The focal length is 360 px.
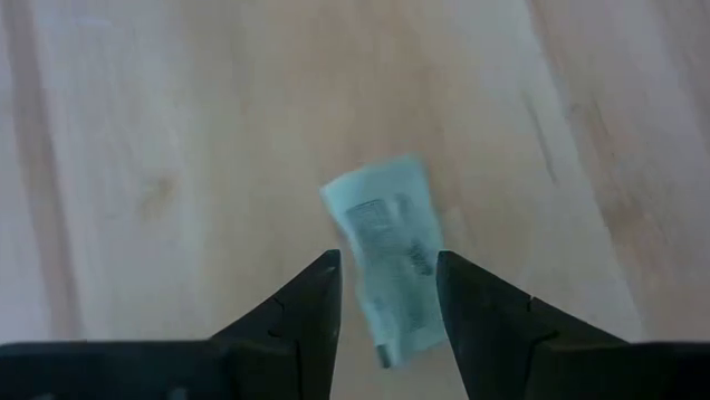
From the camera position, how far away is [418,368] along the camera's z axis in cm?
11.5

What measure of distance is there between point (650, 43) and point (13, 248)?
0.776 ft

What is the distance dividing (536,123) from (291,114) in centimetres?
8.7

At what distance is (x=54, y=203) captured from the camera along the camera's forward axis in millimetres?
124

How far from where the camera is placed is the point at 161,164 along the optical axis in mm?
126

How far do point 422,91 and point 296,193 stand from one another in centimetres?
5.8

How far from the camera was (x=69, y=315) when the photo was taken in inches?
4.68

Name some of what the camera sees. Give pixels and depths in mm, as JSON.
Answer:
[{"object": "pale green paper sweetener packet", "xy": [391, 250], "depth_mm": 118}]

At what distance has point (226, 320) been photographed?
11.8cm

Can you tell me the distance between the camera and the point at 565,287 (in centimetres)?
11.8

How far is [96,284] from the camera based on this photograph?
0.394ft

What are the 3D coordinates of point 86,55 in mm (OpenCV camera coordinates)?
(-98, -53, 132)

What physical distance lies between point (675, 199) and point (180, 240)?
0.171m

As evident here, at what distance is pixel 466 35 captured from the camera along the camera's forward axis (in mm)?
132

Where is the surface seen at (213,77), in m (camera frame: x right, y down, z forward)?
(-0.051, -0.044, 0.131)
